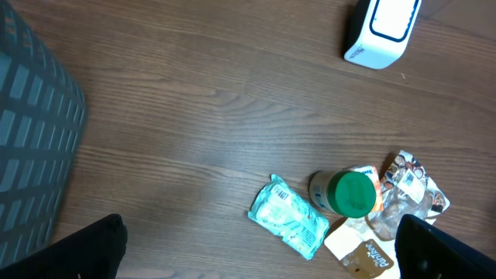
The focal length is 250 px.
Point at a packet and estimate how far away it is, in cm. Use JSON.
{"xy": [281, 211], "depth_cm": 39.0}
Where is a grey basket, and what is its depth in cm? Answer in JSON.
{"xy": [43, 111], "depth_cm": 24.8}
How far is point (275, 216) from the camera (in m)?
0.389
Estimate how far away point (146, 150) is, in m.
0.381
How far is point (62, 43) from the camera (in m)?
0.371
